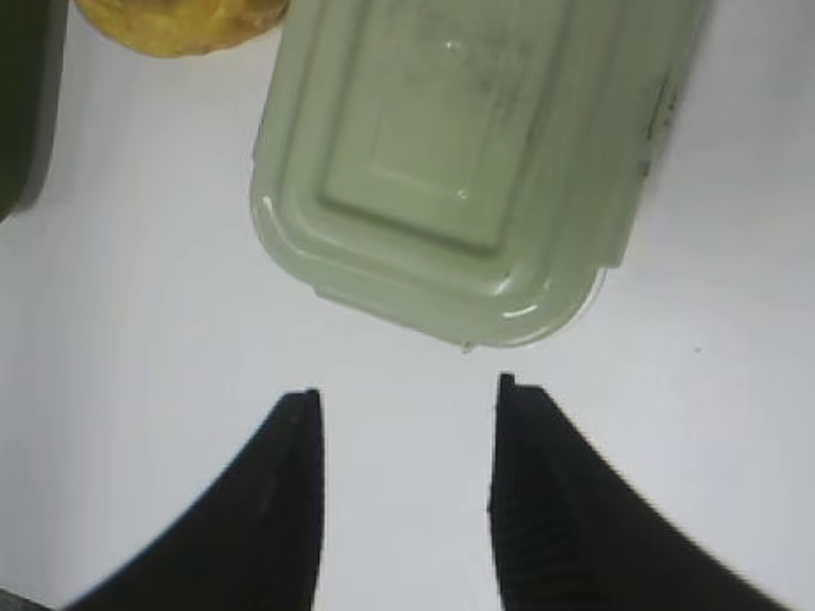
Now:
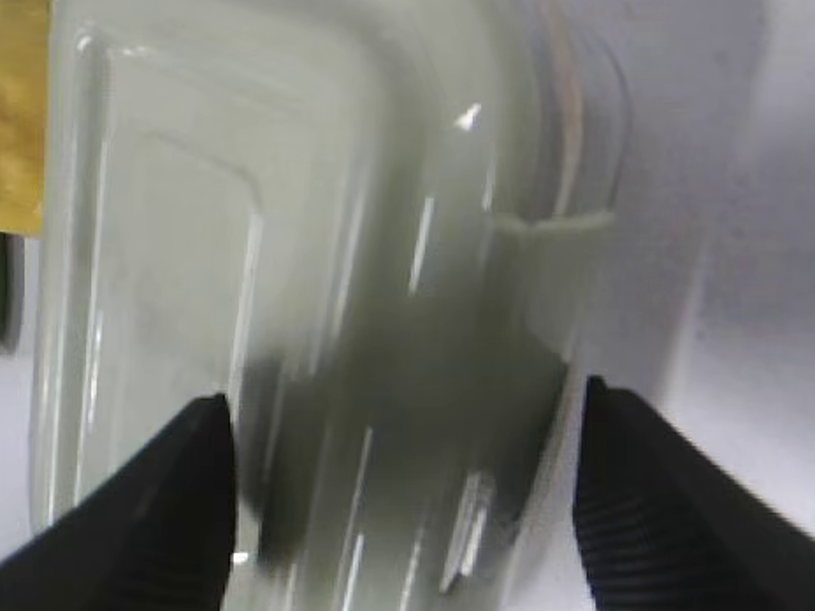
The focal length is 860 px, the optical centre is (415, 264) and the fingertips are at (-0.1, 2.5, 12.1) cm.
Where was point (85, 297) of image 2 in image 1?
[364, 21]
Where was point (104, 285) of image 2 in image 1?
[383, 10]
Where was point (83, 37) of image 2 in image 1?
out of view
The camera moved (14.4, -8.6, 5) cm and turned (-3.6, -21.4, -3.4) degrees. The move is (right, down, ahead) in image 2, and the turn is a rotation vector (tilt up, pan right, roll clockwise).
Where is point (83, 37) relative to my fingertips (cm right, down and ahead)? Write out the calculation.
Same point in image 1: out of view, so can't triangulate
Depth ≈ 13.8 cm
Right of the camera = (x - centre x) × depth / focal length = (83 - 415) × 13.8 / 860 = -5.3 cm
Down from the camera = (y - centre y) × depth / focal length = (37 - 264) × 13.8 / 860 = -3.6 cm
Offset = (right, down, depth) - fingertips = (-5.3, -3.6, 13.8) - (-0.1, 2.5, 12.1) = (-5.2, -6.1, 1.7) cm
Between the fingers? no
